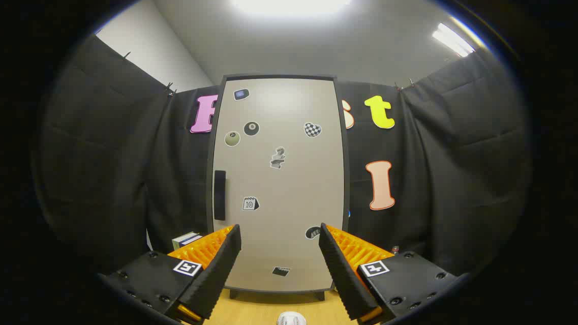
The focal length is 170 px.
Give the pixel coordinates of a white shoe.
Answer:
[292, 324]

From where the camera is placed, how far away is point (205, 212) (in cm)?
78.3

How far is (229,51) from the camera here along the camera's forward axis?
2323mm

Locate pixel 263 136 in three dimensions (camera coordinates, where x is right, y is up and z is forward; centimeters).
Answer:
(-6.9, 8.1, 43.5)

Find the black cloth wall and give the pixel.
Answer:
(108, 175)

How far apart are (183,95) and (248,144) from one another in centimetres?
112.3

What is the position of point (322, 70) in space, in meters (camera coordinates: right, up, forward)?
(0.654, 2.046, 2.731)

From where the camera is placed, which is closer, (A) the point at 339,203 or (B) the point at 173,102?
(A) the point at 339,203

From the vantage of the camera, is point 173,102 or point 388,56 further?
point 388,56

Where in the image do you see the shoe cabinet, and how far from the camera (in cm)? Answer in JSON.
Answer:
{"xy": [280, 185], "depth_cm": 41.0}

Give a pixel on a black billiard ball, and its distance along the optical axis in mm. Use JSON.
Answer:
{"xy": [252, 128], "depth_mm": 439}

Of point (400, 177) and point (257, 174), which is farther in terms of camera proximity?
point (400, 177)

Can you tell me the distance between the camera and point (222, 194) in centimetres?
37.8

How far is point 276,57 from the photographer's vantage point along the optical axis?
8.186 feet

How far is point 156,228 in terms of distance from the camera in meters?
0.699

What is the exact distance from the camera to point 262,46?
2230mm

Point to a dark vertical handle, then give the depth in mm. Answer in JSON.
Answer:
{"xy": [219, 195], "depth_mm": 378}

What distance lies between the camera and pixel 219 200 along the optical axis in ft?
1.231

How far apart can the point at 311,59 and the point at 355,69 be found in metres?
0.888

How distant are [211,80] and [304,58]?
2.137m

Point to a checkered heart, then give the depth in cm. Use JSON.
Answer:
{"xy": [312, 129], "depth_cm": 44.0}

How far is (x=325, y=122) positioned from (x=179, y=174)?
2.895 ft

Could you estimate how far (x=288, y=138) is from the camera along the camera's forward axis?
435 millimetres
